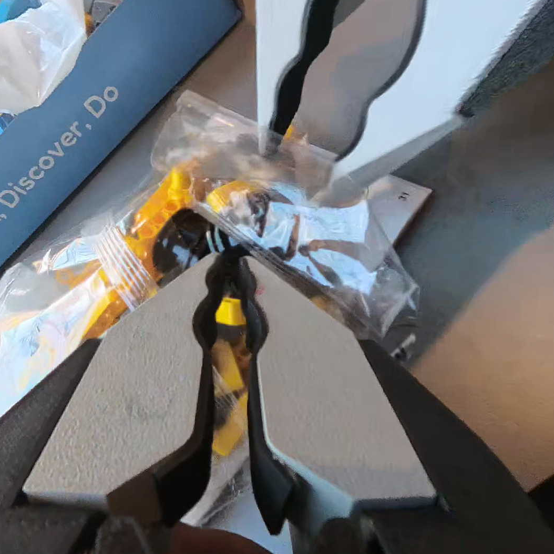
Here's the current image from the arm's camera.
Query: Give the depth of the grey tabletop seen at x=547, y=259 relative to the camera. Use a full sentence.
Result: The grey tabletop seen at x=547, y=259 lies at roughly 15.8 cm from the camera.
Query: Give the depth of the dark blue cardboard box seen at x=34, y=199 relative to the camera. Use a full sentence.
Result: The dark blue cardboard box seen at x=34, y=199 lies at roughly 24.0 cm from the camera.
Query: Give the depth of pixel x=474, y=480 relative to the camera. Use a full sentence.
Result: Pixel x=474, y=480 lies at roughly 6.8 cm from the camera.
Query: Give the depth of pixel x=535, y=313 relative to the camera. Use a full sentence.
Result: Pixel x=535, y=313 lies at roughly 15.3 cm from the camera.
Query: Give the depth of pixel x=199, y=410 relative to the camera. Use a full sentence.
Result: Pixel x=199, y=410 lies at roughly 7.5 cm from the camera.
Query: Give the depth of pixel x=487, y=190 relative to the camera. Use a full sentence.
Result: Pixel x=487, y=190 lies at roughly 17.3 cm from the camera.
